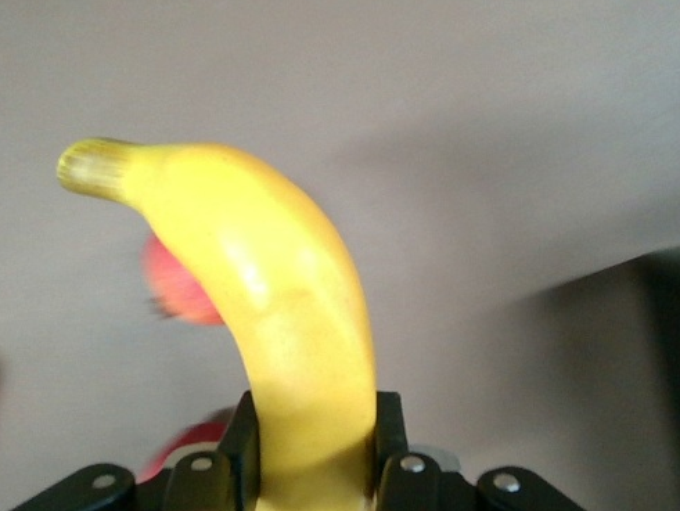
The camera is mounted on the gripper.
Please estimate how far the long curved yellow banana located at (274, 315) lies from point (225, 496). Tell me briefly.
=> 4.4 cm or so.
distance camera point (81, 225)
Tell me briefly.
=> 36.2 cm or so.
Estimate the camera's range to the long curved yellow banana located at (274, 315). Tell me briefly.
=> Maybe 13.7 cm.
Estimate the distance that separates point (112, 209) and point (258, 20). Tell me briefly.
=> Close to 15.6 cm.
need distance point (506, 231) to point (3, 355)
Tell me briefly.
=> Roughly 35.1 cm.
